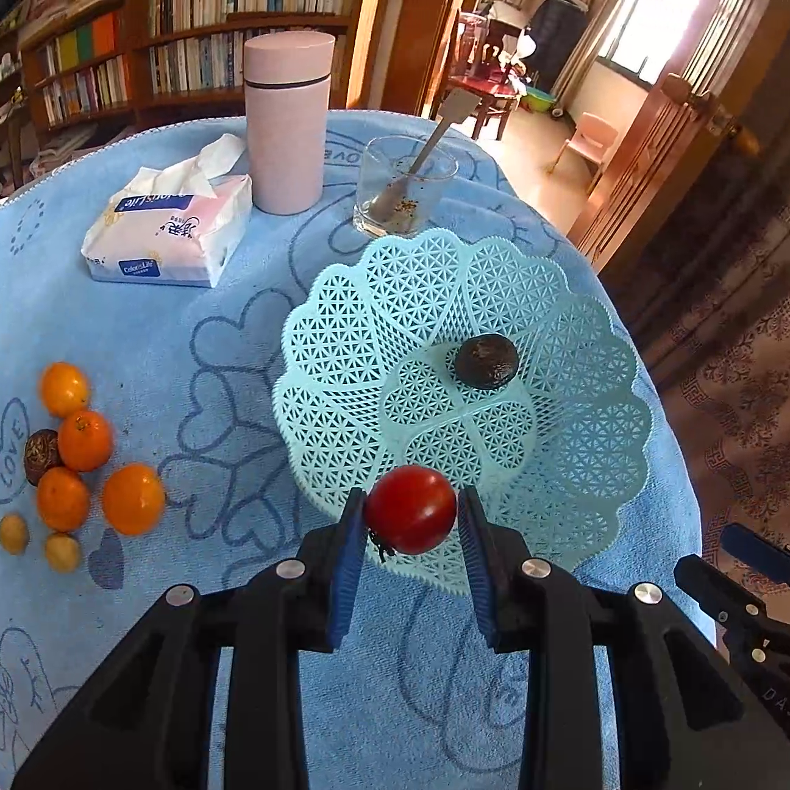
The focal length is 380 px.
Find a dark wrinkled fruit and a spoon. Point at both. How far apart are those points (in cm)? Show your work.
Dark wrinkled fruit: at (486, 362), depth ~ 22.2 cm
Spoon: at (401, 188), depth ~ 23.9 cm
Difference in the image plane ~ 14.0 cm
Depth difference = 23.9 - 22.2 = 1.7 cm
Total distance = sqrt(difference in the image plane**2 + depth difference**2) = sqrt(14.0**2 + 1.7**2) = 14.1 cm
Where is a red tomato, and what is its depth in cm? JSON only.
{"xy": [410, 509], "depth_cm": 10.5}
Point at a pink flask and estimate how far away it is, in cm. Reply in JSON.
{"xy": [289, 116], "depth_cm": 20.0}
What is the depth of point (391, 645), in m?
0.174
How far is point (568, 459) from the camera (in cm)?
22.4
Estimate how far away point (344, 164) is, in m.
0.319
